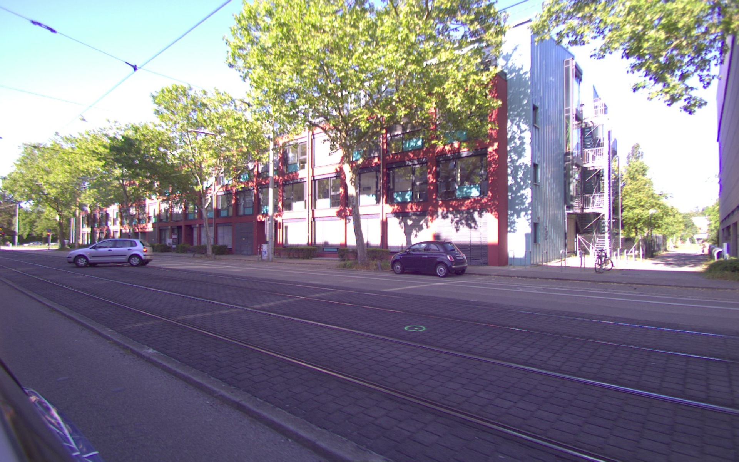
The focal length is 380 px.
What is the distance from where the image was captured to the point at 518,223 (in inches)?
824

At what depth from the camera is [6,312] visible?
811cm

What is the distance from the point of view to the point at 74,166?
4818cm

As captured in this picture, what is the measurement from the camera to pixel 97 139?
41059 mm

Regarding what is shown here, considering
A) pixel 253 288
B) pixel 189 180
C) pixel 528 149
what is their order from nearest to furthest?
pixel 253 288 → pixel 528 149 → pixel 189 180

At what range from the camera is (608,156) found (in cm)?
2807

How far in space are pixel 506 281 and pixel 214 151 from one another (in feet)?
77.6

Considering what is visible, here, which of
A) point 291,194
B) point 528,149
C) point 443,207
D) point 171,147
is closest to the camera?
point 528,149

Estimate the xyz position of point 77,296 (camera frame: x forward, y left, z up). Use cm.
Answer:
(976, 729, -164)

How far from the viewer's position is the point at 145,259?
66.6ft

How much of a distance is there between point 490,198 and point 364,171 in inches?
365

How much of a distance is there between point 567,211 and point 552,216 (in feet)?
9.69

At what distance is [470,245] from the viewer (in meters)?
21.2

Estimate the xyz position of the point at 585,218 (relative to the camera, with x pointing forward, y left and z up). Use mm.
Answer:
(32644, -18853, 933)

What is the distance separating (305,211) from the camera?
30517 millimetres

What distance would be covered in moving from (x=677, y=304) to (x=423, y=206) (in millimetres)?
15186

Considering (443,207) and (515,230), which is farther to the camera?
(443,207)

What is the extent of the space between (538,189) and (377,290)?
14.8 metres

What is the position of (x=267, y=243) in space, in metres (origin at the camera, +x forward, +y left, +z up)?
(31.75, 7.93, -1.09)

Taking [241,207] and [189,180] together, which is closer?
[189,180]

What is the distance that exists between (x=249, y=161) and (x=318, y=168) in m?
5.58

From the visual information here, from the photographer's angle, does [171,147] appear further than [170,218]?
No

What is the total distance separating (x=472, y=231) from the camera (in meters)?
21.2
